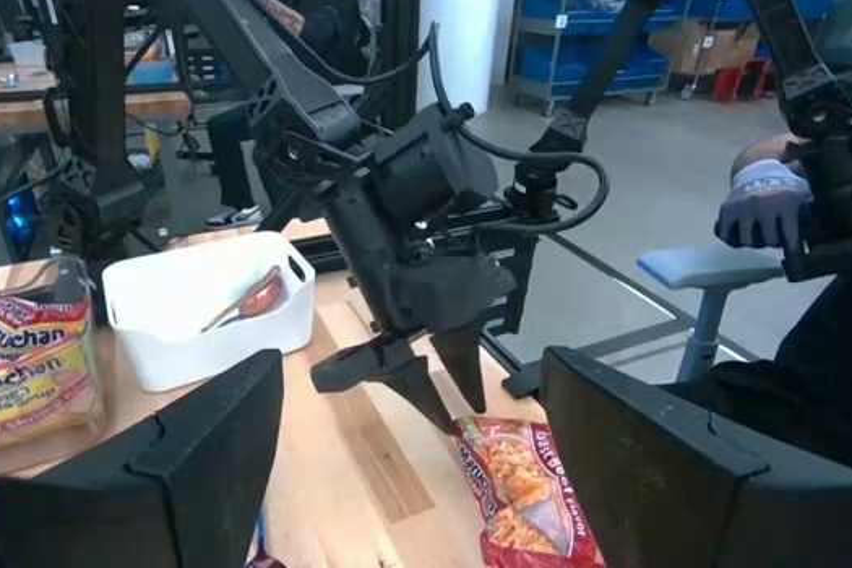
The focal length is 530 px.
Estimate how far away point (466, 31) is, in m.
4.38
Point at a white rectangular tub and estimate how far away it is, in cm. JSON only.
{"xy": [203, 315], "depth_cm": 62.6}
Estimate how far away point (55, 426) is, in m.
0.44
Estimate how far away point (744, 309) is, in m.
2.23
